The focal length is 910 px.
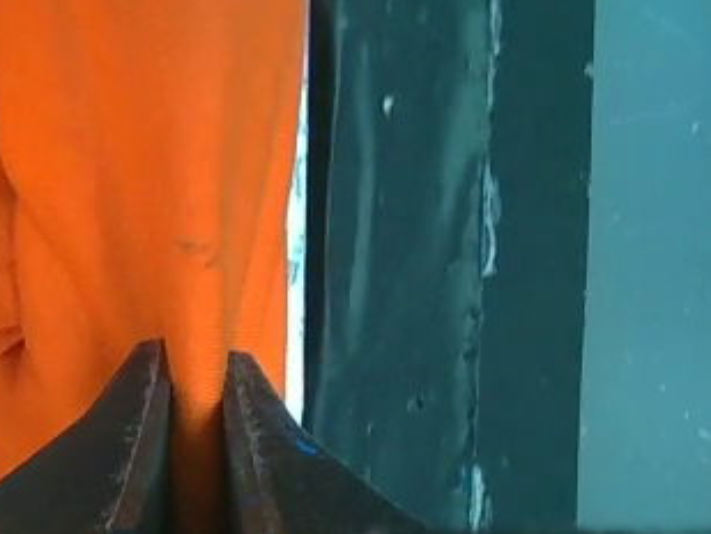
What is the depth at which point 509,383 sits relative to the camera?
0.310 metres

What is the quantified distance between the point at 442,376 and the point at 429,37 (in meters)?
0.104

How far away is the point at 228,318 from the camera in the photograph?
4.97 inches

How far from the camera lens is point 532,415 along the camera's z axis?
0.320 m

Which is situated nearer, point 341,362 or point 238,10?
point 238,10

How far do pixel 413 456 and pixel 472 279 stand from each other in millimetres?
59

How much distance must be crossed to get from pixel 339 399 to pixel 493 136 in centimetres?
10.1

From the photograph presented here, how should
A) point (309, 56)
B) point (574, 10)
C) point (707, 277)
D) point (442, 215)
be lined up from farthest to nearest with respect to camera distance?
1. point (707, 277)
2. point (574, 10)
3. point (442, 215)
4. point (309, 56)

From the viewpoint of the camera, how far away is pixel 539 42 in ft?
1.038

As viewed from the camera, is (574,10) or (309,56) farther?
(574,10)

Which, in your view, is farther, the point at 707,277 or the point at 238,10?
the point at 707,277

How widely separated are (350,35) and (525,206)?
90mm

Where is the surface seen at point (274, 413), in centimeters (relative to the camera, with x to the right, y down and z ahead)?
(-1.0, 1.8, 11.2)

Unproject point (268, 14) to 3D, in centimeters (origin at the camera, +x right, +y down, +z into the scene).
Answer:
(-1.3, -3.8, 13.7)

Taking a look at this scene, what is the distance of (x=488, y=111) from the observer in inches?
11.79

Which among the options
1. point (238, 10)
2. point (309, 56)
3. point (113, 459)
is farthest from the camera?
point (309, 56)

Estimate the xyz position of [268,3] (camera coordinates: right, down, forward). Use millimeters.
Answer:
(-13, -40, 137)

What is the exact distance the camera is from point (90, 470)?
0.090 metres

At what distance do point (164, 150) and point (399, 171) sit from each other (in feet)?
0.495

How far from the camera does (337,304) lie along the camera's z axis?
0.852ft

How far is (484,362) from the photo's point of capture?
0.301 metres

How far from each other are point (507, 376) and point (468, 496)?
0.135 ft

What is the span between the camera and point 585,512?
0.344m
